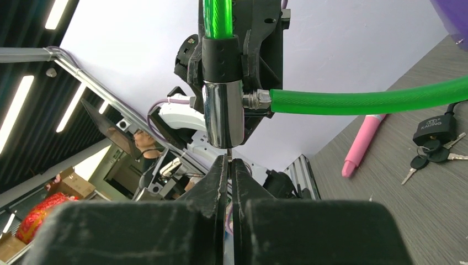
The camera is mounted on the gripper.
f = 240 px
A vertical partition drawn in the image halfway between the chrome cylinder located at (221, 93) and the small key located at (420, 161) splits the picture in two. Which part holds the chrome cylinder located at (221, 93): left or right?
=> left
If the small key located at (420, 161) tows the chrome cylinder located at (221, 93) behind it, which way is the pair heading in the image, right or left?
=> right
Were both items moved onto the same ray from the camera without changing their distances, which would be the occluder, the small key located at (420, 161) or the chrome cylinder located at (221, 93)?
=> the chrome cylinder
